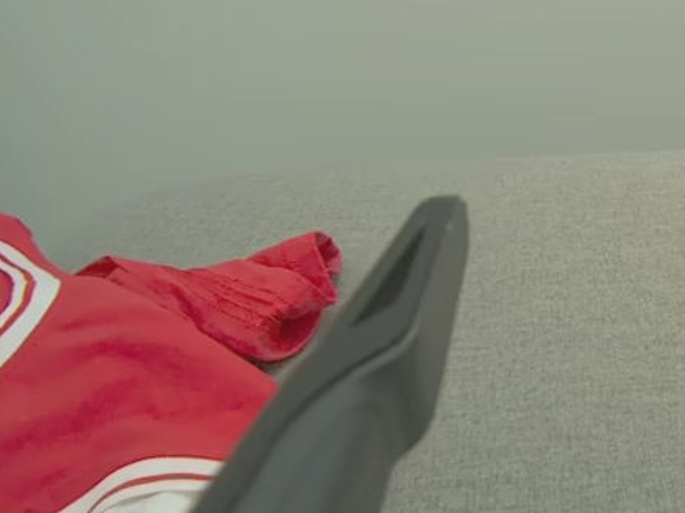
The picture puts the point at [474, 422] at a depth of 30.9 cm.
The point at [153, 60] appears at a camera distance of 90.9 cm.
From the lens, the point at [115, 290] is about 37.1 cm away.
